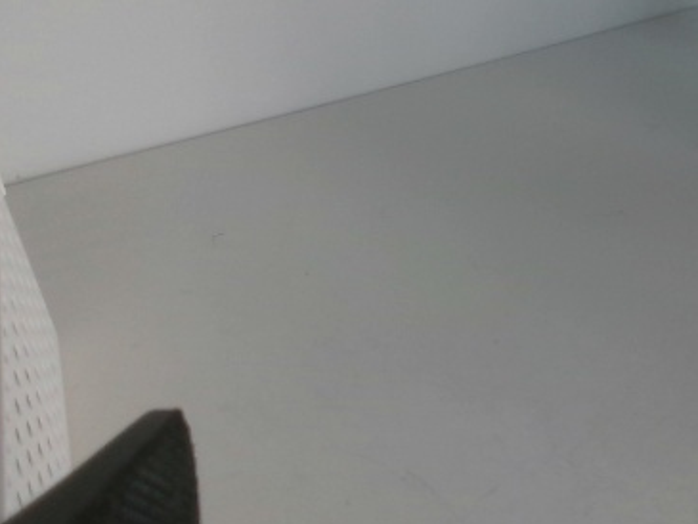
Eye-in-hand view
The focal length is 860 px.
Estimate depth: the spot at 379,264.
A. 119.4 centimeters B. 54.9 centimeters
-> B
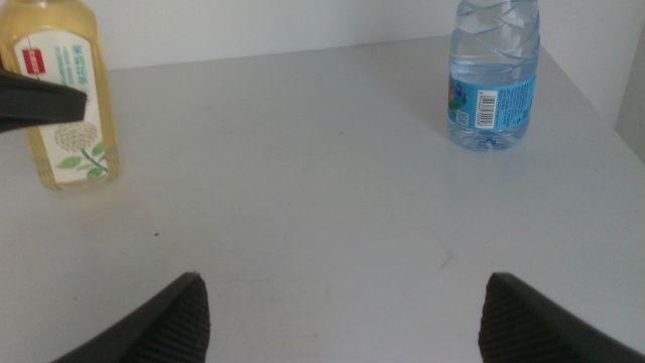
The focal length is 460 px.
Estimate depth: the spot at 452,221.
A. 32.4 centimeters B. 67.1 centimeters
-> A
